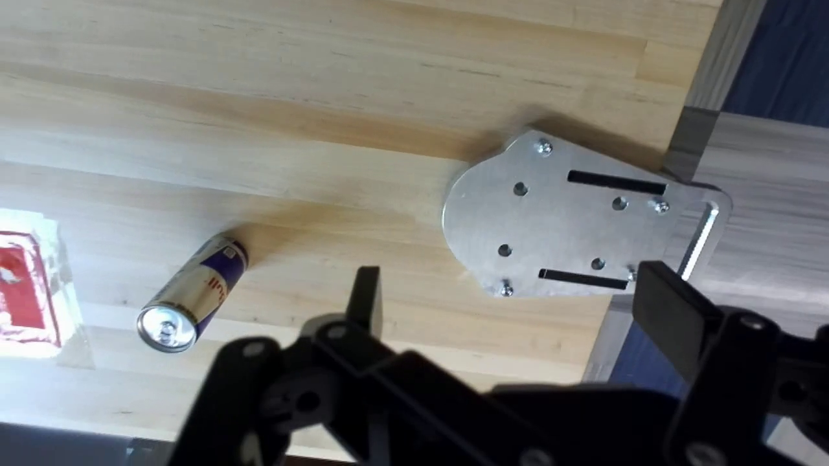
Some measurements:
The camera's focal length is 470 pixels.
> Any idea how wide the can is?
5.2 centimetres
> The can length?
13.3 centimetres
